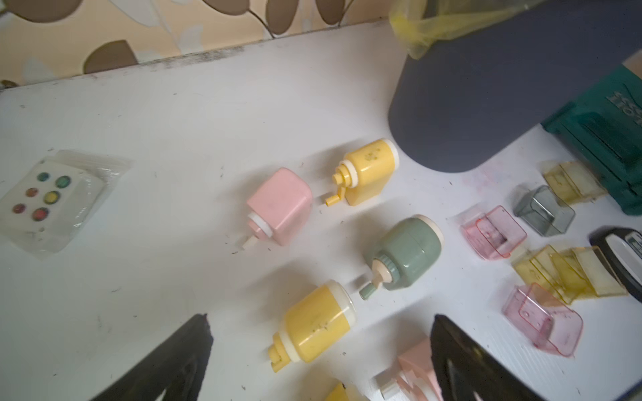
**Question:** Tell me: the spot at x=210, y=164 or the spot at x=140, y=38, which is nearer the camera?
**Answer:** spot at x=210, y=164

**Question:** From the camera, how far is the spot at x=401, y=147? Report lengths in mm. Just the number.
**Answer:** 377

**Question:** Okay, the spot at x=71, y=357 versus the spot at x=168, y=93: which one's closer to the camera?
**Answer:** spot at x=71, y=357

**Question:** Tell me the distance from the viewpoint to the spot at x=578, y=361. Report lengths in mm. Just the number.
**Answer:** 272

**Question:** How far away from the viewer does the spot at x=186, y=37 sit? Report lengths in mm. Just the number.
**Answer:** 437

